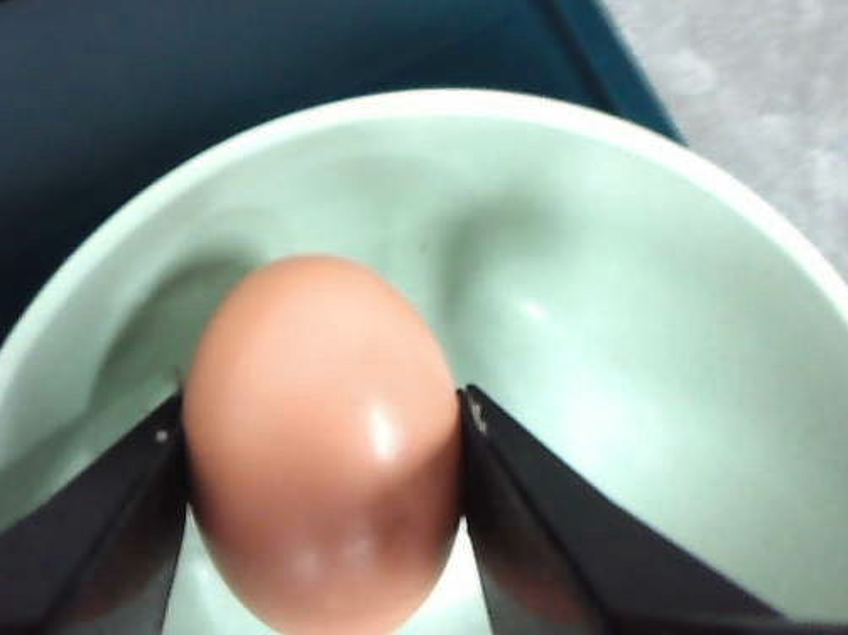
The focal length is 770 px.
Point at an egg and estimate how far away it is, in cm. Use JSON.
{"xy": [323, 416], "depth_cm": 10.3}
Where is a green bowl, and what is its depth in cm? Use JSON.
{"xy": [598, 279], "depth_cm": 13.6}
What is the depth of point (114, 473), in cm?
9.7
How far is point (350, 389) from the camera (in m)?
0.104
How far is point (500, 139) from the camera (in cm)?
11.2
